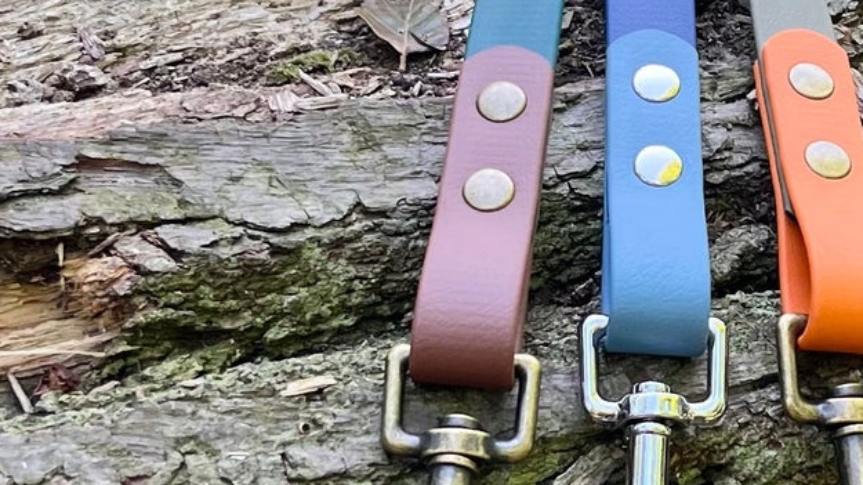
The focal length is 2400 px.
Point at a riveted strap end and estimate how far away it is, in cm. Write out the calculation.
Position in the image: (485, 224)
Edge pixels: (456, 382), (514, 46)
Span in the image = √((514 − 456)² + (382 − 46)²) = 341 px
Real span ≈ 6.0 cm
Depth = focal length × real span ÷ span in the image = 2400 × 6.0 ÷ 341 = 42.2 cm
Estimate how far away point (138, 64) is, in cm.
47.1
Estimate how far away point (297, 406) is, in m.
0.412
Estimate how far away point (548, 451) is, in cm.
41.1
